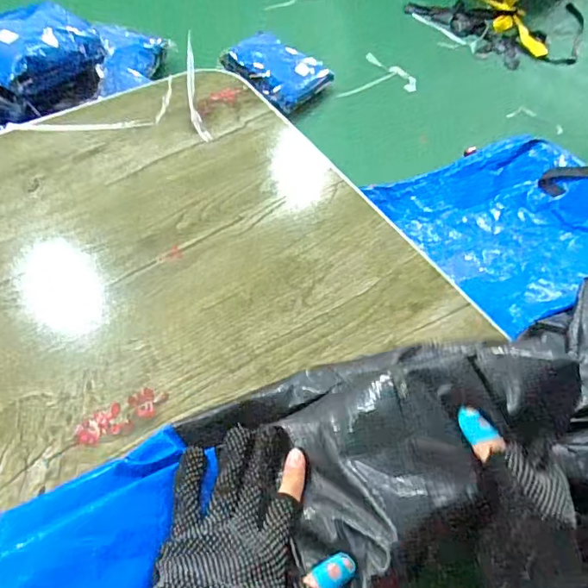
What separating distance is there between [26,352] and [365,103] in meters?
1.224

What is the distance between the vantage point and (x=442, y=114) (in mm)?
1437

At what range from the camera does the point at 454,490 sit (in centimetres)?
33.3

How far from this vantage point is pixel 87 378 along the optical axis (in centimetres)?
42.2

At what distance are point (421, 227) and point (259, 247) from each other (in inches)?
23.34

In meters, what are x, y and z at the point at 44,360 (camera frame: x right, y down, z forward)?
(-0.213, 0.057, 0.426)

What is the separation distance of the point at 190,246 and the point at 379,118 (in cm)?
106.5

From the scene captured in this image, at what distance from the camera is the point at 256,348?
449mm

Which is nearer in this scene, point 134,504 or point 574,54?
point 134,504

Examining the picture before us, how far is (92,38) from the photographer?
108.6 centimetres

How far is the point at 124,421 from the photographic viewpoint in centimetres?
40.6

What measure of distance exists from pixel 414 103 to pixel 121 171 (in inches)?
44.07

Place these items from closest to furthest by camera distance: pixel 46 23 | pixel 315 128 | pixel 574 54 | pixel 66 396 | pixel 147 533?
pixel 147 533, pixel 66 396, pixel 46 23, pixel 315 128, pixel 574 54

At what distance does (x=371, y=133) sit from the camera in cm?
139.7

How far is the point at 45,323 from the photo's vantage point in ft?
1.456

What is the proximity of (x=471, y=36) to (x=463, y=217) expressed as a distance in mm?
911

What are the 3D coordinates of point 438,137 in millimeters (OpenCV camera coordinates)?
(406, -440, 1404)

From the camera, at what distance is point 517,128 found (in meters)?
1.403

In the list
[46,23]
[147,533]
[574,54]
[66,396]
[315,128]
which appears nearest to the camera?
[147,533]

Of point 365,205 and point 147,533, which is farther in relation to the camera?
point 365,205

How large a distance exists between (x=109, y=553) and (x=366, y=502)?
0.564 ft

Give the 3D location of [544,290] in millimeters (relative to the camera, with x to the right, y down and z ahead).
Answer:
(417, -5, 831)

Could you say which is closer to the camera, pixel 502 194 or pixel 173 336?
pixel 173 336
